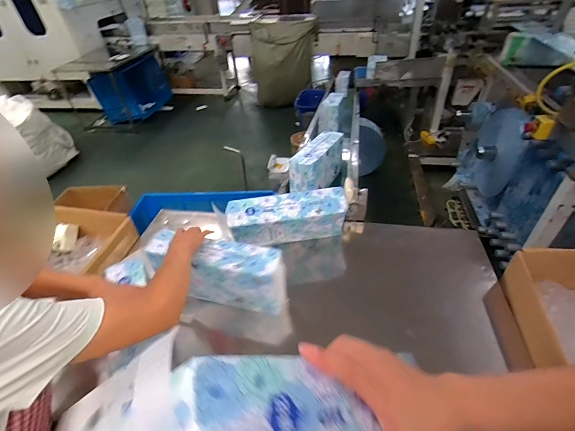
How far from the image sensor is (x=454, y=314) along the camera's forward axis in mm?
1050

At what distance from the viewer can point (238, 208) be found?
0.900 metres

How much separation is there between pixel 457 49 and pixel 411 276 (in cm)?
187.2

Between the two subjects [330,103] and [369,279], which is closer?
[369,279]

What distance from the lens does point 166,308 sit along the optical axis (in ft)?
1.612

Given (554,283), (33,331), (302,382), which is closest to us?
(302,382)

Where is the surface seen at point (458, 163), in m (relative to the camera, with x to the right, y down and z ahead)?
(1.336, -0.407, 2.421)

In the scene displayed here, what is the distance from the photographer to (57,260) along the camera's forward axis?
3.480ft

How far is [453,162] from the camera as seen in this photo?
2.483 meters

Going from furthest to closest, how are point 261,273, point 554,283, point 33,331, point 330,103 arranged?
point 330,103 → point 554,283 → point 261,273 → point 33,331

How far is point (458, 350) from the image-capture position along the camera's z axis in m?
1.071

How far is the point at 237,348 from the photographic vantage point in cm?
94.6

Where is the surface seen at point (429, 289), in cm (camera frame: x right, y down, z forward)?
(49.4, 25.7, 107.8)

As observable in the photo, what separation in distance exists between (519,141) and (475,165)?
0.615 m

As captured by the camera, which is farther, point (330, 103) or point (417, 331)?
point (330, 103)

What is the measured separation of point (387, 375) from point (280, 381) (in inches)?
5.09

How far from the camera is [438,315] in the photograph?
108.1 cm

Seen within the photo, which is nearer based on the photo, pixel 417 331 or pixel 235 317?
pixel 235 317

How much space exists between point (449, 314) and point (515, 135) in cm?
118.6

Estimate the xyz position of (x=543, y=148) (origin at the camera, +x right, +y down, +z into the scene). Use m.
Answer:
(1.079, -0.282, 1.309)

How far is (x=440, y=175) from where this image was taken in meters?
2.664

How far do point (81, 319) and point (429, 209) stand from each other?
7.695 ft

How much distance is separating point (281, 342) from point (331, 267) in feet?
1.014
